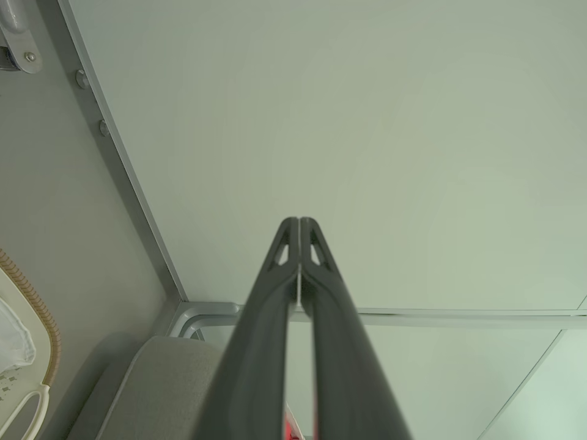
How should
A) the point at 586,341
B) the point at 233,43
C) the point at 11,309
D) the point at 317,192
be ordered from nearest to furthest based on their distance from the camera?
the point at 11,309 → the point at 233,43 → the point at 317,192 → the point at 586,341

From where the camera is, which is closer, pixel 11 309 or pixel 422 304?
pixel 11 309

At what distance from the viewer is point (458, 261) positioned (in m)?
0.719

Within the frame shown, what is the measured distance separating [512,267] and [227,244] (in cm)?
69.9

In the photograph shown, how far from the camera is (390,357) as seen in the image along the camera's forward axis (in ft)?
3.220

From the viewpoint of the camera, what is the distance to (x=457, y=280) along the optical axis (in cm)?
75.8

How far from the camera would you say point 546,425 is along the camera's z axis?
118.3cm

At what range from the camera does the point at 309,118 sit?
558mm

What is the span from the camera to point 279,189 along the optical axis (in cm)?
65.5

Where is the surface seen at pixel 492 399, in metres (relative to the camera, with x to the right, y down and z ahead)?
(0.732, 0.663, 1.080)

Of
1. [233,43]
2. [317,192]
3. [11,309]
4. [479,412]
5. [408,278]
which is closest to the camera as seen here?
[11,309]

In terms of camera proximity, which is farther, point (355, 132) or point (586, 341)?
point (586, 341)

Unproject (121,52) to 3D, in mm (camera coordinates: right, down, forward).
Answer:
(-311, -305, 515)

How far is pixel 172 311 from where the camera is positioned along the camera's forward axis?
3.125ft

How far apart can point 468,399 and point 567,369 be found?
1.175ft

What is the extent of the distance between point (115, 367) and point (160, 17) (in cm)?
73.8

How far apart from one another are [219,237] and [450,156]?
21.57 inches

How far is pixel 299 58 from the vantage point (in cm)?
50.0

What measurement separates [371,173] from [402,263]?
27.1 centimetres

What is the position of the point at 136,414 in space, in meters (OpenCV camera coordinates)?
(-0.297, 0.369, 0.553)

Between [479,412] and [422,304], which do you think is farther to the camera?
[479,412]

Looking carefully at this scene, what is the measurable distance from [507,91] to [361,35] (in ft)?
0.863

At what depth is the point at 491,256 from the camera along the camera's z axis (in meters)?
0.699
